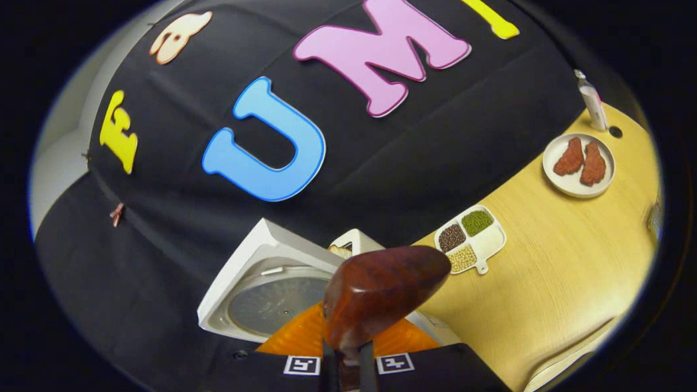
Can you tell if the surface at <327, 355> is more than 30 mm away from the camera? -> yes
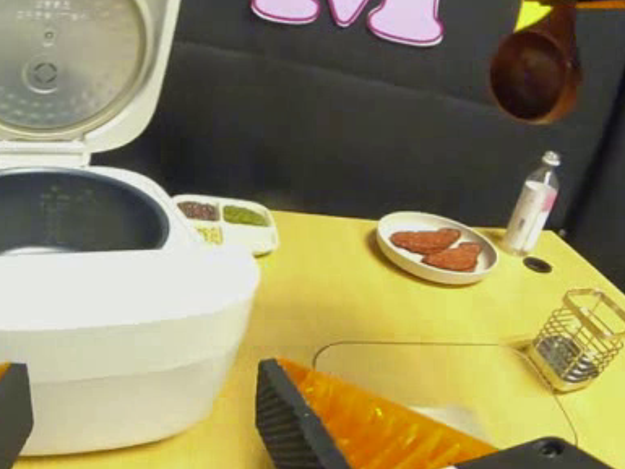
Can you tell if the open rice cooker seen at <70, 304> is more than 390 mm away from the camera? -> no
